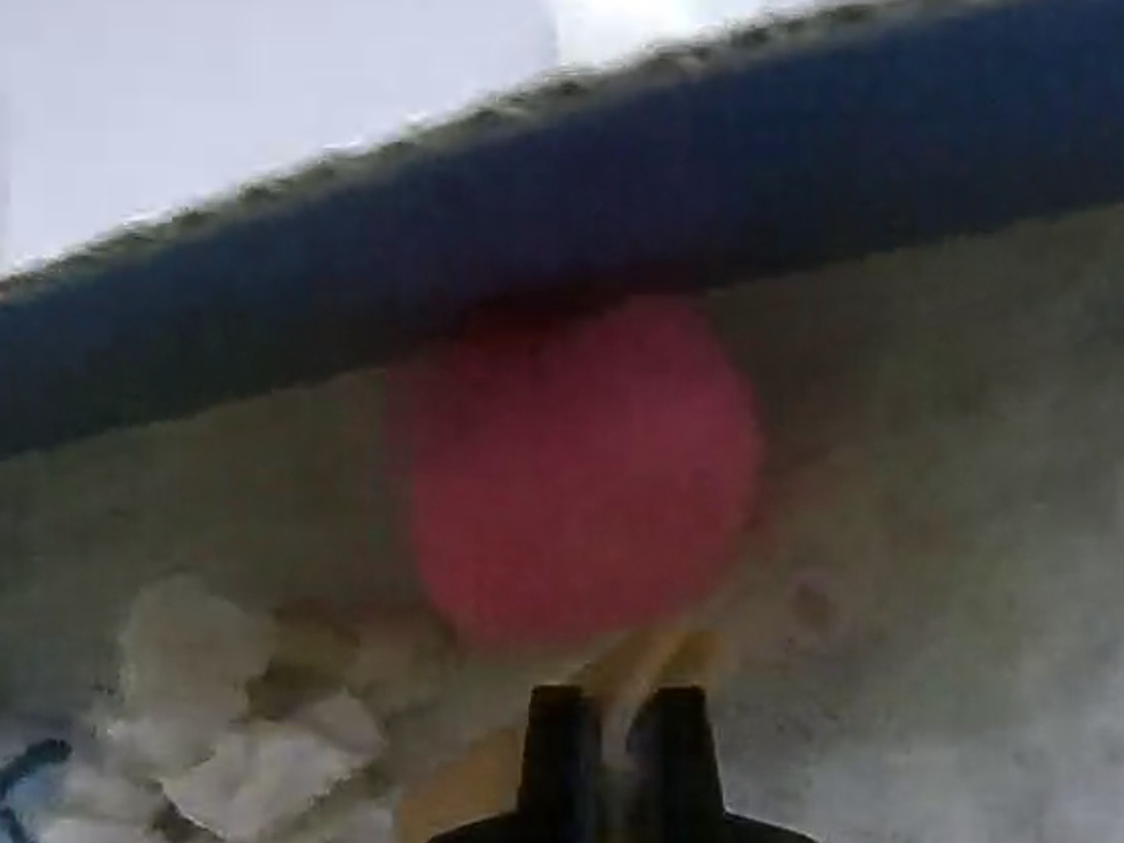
[INFO] the red soft ball est. width: 4.2 cm
[INFO] sensor-to-red soft ball distance: 14.1 cm
